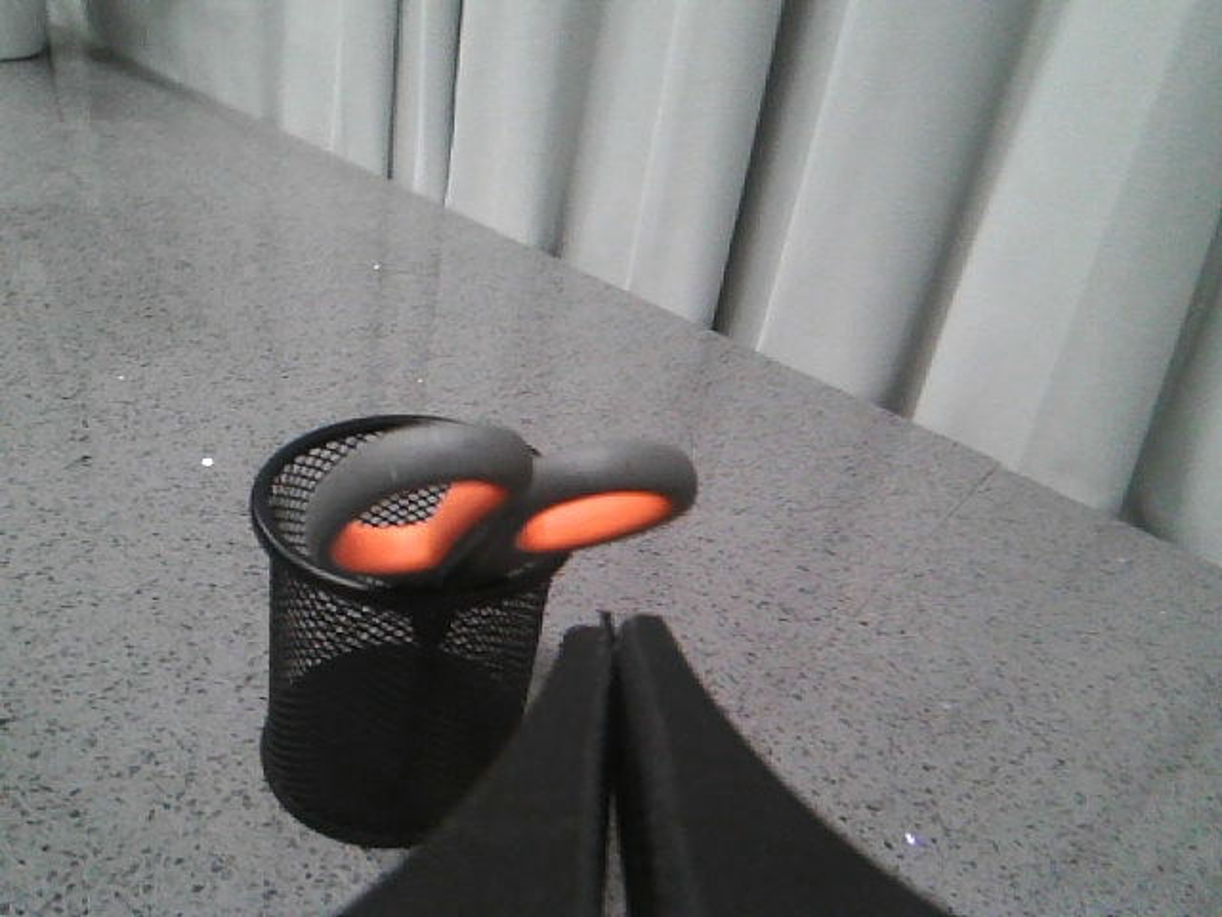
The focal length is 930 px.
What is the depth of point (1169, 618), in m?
0.461
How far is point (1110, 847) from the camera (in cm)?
32.6
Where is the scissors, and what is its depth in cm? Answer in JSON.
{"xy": [587, 497], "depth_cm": 18.4}
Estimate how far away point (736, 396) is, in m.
0.587
